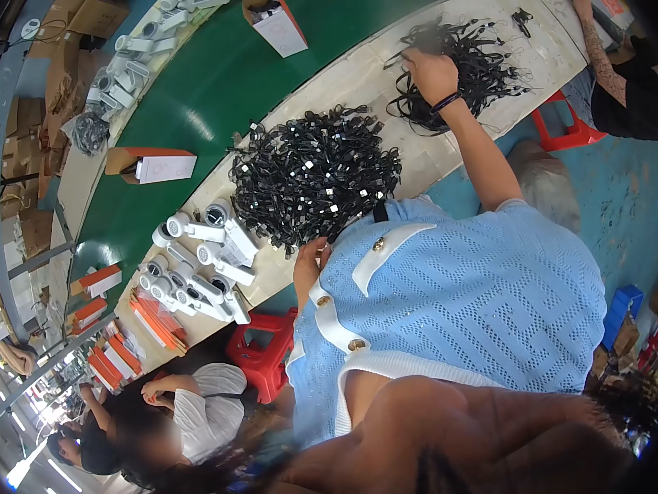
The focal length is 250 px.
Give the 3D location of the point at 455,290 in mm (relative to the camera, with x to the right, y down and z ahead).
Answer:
(99, 34, 179)

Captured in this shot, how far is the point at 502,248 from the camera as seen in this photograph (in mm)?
169

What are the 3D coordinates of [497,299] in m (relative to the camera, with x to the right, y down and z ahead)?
(0.120, 0.038, 0.148)

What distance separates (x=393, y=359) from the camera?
0.19m

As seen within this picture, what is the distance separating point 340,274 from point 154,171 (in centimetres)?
47.9

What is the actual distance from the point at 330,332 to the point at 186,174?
55.5 centimetres

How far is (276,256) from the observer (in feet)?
2.01

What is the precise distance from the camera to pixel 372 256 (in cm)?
25.0

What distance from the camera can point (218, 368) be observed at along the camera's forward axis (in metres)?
0.96

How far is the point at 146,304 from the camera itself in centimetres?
68.1

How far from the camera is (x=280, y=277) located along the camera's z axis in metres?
0.63

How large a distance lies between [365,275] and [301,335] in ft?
0.42

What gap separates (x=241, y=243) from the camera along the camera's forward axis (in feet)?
1.97

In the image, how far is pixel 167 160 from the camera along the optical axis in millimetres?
479

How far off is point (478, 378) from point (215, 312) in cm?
68.2

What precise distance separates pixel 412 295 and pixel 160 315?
0.81 metres

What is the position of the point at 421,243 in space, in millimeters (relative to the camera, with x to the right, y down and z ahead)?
(84, -3, 219)
